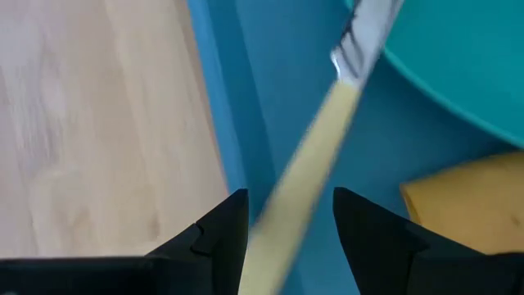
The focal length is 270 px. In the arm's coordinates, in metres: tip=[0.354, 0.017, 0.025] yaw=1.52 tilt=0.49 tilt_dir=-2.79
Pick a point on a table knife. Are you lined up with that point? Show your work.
Table knife: at (315, 156)
Spot straight below the gripper: (288, 197)
Offset right in the image ≈ 0.011 m
Offset up in the image ≈ 0.017 m
Image right, in the arm's axes = (cos(yaw), sin(yaw)) = (cos(1.52), sin(1.52)) = (0.051, 0.999)
Image up, in the arm's axes = (-sin(yaw), cos(yaw)) = (-0.999, 0.051)
Move = offset right × image right + offset up × image up = 0.011 × (0.051, 0.999) + 0.017 × (-0.999, 0.051) = (-0.016, 0.012) m
Target = tip + move = (0.354, 0.017) + (-0.016, 0.012) = (0.338, 0.029) m
Length of the move = √((-0.016)² + 0.012²) = 0.02000 m
Lined up (within 0.02 m)? 0.02000 ≥ 0.02, so no
